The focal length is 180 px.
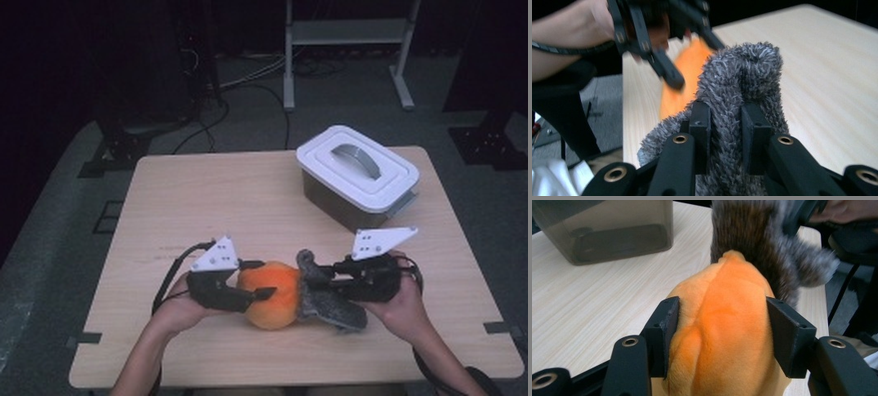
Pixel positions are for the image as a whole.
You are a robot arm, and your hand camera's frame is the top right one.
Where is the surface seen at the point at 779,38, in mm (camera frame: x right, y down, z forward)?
(190, -151, 450)

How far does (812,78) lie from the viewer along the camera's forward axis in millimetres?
334

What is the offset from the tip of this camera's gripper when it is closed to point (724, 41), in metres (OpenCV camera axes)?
(0.044, -0.155, 0.359)

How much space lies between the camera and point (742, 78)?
82 millimetres

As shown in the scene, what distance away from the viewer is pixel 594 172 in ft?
1.080

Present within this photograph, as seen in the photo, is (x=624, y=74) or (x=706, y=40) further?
(x=624, y=74)

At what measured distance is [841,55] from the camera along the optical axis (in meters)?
0.372

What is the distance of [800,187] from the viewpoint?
45mm

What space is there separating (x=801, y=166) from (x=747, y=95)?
0.044 metres

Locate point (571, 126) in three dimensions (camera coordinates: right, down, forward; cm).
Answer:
(-32.2, 6.8, 42.5)

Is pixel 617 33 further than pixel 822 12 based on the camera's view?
No

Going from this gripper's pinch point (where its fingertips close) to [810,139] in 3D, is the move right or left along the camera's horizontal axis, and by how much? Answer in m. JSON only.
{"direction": "right", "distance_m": 0.139}

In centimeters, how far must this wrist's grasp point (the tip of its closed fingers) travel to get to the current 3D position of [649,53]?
8.8

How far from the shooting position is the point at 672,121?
0.093m

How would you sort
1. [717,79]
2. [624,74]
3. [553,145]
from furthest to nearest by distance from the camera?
[553,145], [624,74], [717,79]

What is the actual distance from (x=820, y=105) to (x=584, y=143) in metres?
0.553

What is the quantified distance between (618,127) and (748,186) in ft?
4.185

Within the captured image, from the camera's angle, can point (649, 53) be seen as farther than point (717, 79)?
Yes

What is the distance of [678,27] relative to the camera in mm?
209

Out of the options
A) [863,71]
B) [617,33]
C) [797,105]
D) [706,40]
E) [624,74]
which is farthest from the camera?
[624,74]

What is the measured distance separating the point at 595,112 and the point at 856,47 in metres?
1.499

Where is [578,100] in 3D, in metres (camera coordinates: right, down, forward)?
(-0.286, 0.005, 0.399)

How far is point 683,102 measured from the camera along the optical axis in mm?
157

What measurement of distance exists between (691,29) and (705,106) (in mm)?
139

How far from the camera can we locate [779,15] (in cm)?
54.8

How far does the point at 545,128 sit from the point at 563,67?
1248 millimetres

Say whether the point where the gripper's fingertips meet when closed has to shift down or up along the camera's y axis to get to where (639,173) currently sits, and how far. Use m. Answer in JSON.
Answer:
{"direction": "down", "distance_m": 0.020}
